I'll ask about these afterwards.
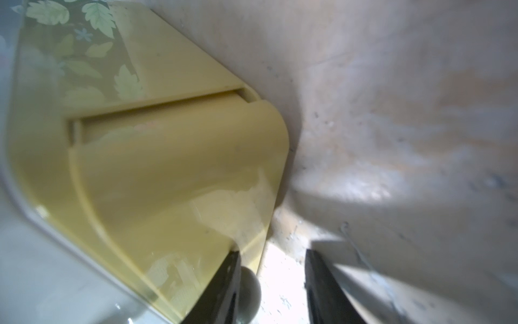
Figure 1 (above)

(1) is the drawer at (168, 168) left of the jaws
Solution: yes
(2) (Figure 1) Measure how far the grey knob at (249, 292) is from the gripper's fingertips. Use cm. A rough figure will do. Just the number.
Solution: 2
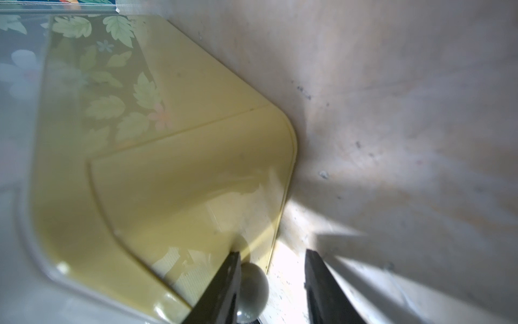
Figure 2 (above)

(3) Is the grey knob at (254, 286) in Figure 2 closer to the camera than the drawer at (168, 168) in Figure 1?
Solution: no
